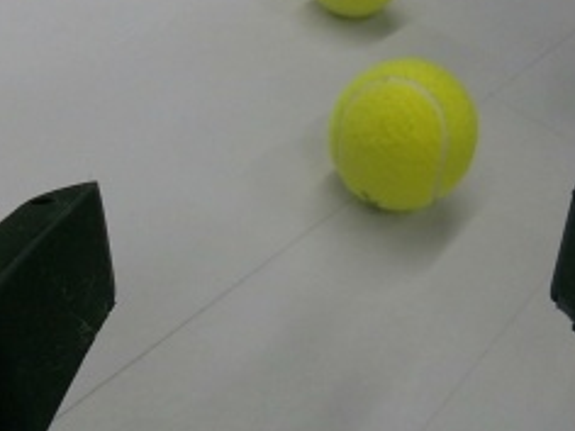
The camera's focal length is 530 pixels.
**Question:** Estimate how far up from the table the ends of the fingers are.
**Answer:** 4.0 inches

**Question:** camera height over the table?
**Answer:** 7.2 inches

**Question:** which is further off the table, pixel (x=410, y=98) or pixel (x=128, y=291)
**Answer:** pixel (x=410, y=98)

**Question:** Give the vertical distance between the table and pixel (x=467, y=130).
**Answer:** 2.0 inches

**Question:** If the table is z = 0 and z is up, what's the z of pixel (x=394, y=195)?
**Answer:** 1.0 inches

